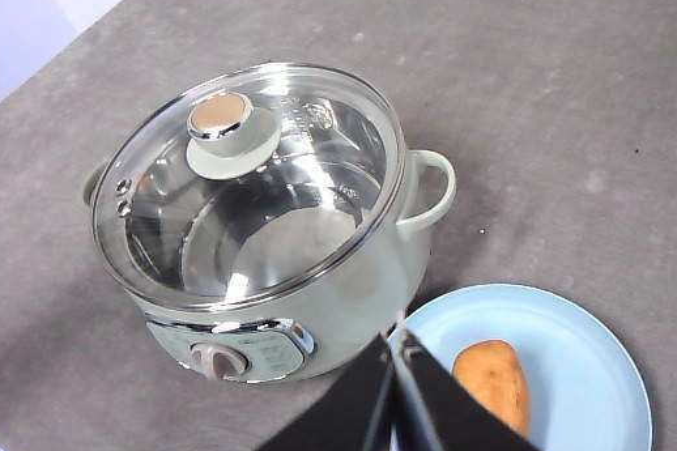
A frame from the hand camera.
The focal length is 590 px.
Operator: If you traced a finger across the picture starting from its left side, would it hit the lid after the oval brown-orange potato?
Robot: no
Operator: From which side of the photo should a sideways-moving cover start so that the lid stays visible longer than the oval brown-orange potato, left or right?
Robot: right
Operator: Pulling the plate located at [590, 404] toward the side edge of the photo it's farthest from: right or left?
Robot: left
